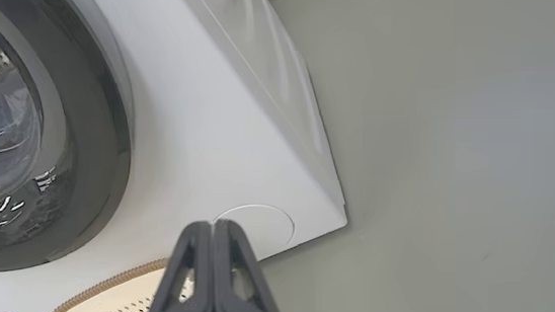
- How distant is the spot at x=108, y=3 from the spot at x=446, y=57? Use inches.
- 20.1 in
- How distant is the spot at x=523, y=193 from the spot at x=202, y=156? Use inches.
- 12.8 in
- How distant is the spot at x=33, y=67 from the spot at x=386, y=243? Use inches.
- 16.2 in
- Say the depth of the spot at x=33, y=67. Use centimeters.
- 38.0 cm
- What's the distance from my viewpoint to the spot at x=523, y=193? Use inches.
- 21.3 in
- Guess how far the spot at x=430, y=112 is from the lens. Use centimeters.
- 68.1 cm
